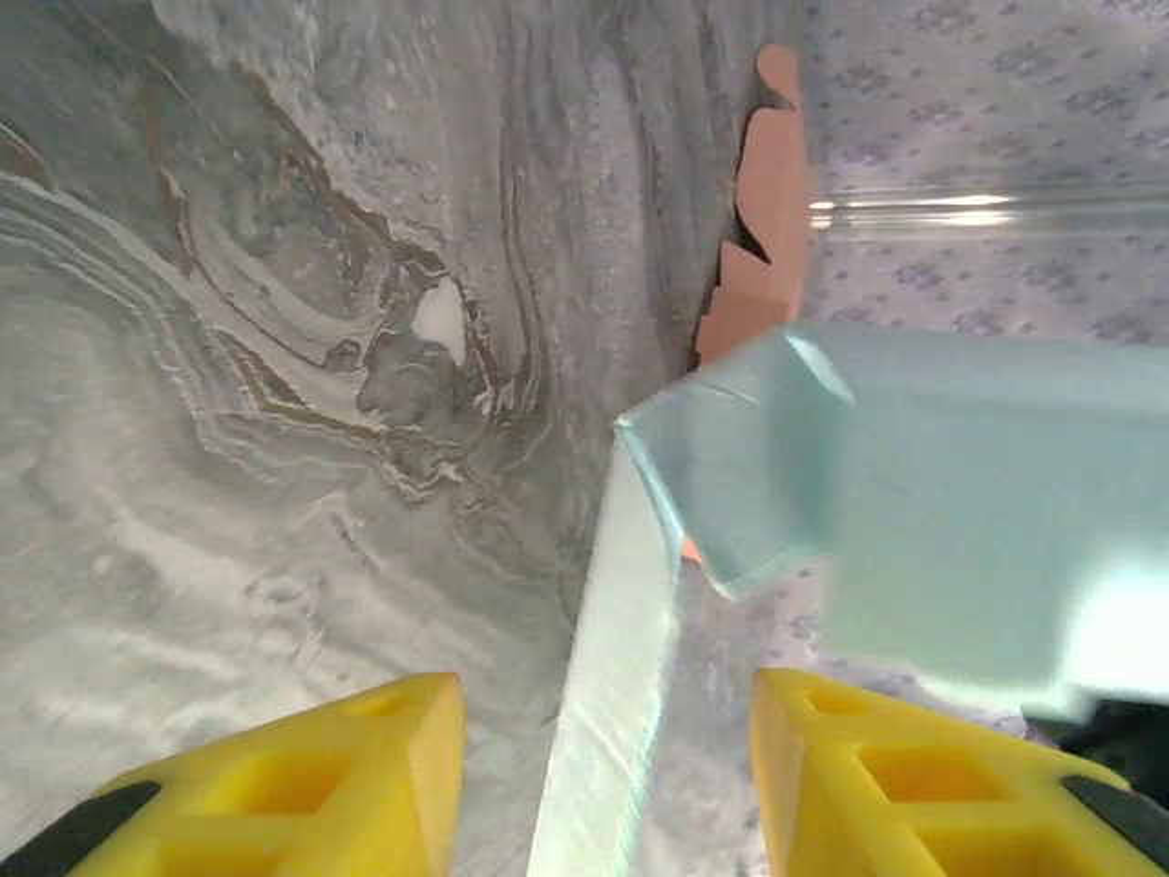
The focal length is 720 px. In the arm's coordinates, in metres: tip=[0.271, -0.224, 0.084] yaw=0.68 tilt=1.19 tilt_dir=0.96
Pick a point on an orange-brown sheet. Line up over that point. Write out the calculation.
Orange-brown sheet: pixel (768, 220)
Going straight down, the gripper lands at: (215, 618)
Gap right in the image ≈ 0.359 m
Gap up in the image ≈ 0.099 m
Image right, in the arm's axes = (cos(yaw), sin(yaw)) = (cos(0.68), sin(0.68)) = (0.778, 0.629)
Image up, in the arm's axes = (-sin(yaw), cos(yaw)) = (-0.629, 0.778)
Move = gap right × image right + gap up × image up = 0.359 × (0.778, 0.629) + 0.099 × (-0.629, 0.778) = (0.217, 0.303) m
New position = tip + move = (0.271, -0.224) + (0.217, 0.303) = (0.488, 0.079) m
Length of the move = √(0.217² + 0.303²) = 0.373 m
Lined up to begin with (within 0.02 m)? 0.373 ≥ 0.02, so no
